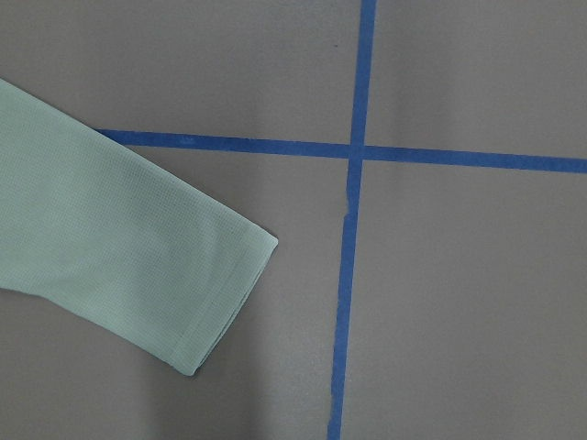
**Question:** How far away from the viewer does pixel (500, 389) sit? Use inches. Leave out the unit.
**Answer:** 12.6

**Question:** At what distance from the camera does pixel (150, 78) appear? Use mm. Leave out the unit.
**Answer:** 299

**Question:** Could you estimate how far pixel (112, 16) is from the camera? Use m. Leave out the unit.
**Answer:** 0.295

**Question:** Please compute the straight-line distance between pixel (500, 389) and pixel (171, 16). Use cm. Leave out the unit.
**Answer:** 36.2

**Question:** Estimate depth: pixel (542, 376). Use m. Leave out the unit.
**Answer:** 0.317

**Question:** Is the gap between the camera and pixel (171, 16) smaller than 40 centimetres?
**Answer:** Yes.

